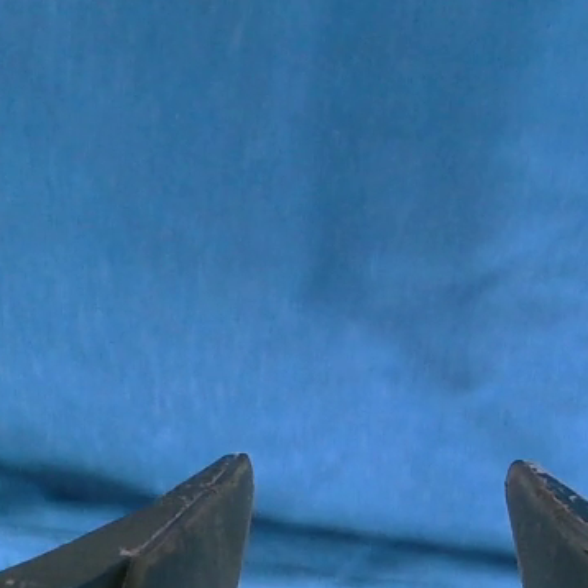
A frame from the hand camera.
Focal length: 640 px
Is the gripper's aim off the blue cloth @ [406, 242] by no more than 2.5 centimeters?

yes

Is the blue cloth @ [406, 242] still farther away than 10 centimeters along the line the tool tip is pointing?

no

